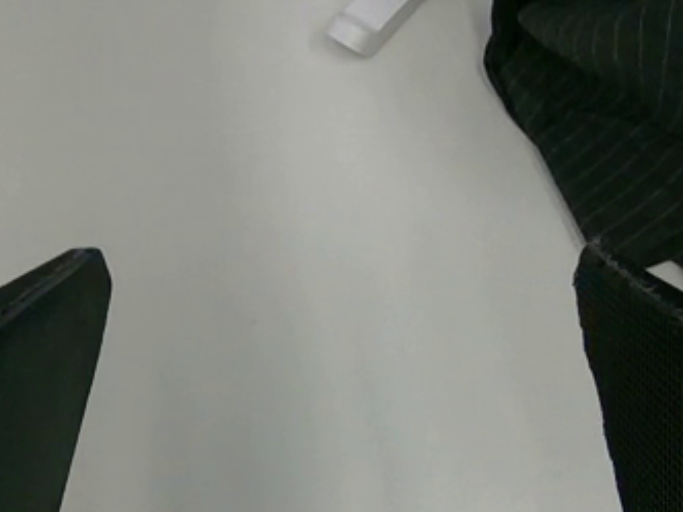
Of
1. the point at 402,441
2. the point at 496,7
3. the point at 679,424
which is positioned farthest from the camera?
the point at 496,7

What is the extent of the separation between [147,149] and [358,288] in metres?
0.16

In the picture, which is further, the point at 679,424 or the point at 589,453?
the point at 589,453

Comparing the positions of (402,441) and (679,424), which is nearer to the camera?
(679,424)

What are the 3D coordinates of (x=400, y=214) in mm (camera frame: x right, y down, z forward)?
(34, -25, 476)

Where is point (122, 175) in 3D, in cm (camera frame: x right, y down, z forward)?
(-13.1, -4.8, 47.8)

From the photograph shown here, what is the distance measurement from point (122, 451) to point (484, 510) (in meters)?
0.18

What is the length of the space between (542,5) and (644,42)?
9.4 cm

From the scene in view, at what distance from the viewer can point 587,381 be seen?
0.44 m

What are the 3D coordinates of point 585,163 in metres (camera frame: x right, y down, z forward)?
(0.143, -0.055, 0.472)

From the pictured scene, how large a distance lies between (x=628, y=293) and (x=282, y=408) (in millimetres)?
323

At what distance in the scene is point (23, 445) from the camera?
11.5cm

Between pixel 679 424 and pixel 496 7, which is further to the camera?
pixel 496 7

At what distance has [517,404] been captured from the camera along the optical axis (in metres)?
0.44

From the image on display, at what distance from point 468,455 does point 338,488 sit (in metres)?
0.07

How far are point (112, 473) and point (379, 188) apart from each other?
0.21 m

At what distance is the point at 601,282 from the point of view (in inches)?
5.35

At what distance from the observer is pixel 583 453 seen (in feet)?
1.40

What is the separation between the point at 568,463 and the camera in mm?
425

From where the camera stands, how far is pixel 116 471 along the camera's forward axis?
1.352ft

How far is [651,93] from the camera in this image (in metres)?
0.42

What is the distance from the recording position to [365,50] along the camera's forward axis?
0.51 m

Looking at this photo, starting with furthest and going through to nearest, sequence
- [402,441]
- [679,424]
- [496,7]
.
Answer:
[496,7] > [402,441] > [679,424]
